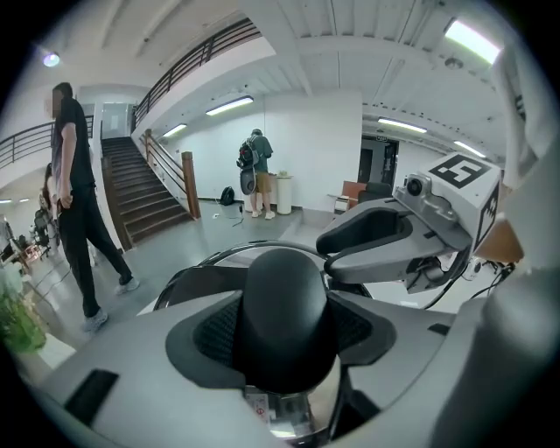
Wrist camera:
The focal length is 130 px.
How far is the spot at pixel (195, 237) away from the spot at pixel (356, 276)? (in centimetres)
210.8cm
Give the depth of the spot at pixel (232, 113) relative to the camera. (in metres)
2.552m
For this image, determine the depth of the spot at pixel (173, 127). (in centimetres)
280.7cm
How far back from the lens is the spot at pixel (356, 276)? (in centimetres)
9.3cm
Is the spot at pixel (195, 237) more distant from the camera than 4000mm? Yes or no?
no
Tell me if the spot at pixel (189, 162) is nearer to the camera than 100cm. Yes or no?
no
